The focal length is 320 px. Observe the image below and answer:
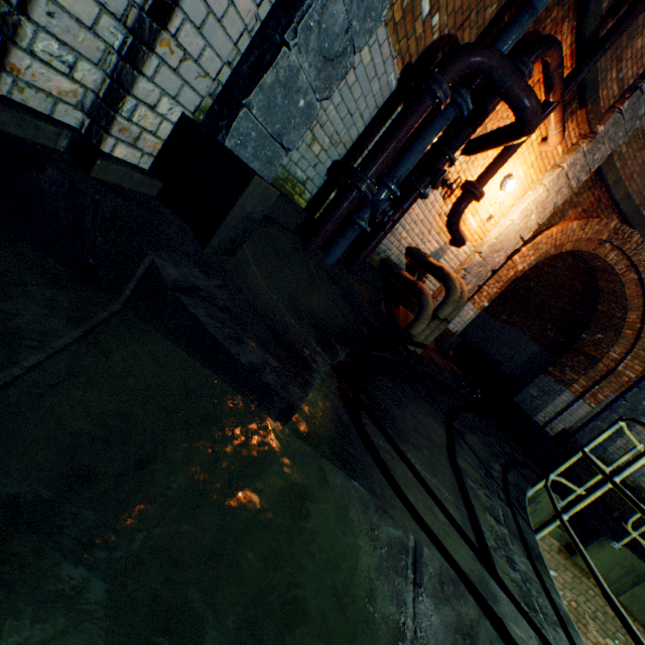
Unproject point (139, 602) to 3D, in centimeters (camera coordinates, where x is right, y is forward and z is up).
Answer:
(-44, 78, -68)

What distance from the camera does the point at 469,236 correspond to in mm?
5945

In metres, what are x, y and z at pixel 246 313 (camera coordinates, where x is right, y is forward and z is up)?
(-0.40, 1.68, 0.04)

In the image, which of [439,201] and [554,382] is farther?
[554,382]

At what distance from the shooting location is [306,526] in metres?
1.14

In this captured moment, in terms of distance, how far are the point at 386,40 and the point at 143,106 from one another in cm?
220

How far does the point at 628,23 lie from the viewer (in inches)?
161

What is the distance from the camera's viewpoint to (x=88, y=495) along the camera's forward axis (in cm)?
78

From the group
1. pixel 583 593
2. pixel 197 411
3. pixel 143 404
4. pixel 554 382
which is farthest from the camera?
pixel 554 382

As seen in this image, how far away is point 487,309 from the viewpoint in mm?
13375

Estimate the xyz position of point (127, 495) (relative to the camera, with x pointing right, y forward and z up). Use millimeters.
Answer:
(-506, 837, -449)

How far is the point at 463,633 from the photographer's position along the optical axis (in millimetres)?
1222

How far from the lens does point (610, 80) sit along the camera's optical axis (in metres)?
5.14

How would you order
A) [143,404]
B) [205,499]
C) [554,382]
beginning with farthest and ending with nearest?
[554,382] > [143,404] > [205,499]

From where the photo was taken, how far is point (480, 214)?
18.7 ft

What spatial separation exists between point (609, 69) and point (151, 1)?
6.87m

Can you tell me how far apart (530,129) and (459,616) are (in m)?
3.89

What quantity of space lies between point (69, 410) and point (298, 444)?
2.70ft

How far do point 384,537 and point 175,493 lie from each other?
874 mm

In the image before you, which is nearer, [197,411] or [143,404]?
[143,404]

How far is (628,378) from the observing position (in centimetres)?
755

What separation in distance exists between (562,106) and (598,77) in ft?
4.48

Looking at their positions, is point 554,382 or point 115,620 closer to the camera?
point 115,620
